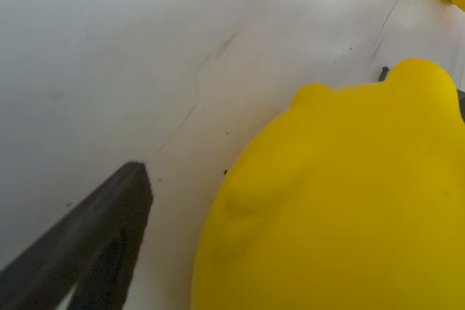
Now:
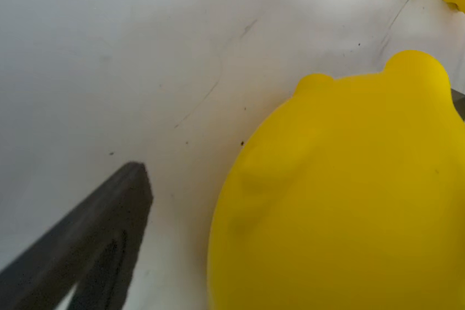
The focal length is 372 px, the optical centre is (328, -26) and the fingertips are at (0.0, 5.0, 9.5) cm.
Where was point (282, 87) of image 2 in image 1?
[270, 100]
